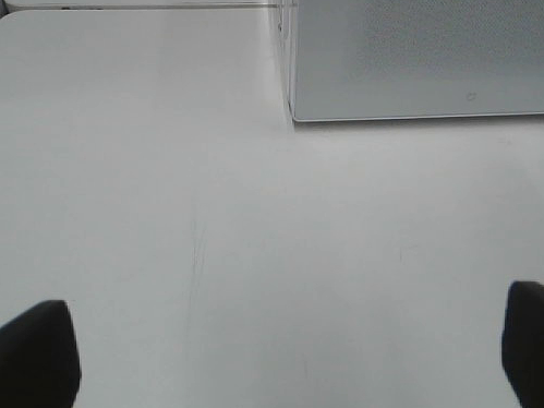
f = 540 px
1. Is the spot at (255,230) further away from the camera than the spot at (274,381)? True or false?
True.
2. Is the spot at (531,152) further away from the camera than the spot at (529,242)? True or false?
True.
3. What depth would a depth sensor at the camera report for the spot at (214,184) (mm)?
506
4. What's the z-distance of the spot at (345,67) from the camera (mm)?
489
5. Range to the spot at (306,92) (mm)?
509
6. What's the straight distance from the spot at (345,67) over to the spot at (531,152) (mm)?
206
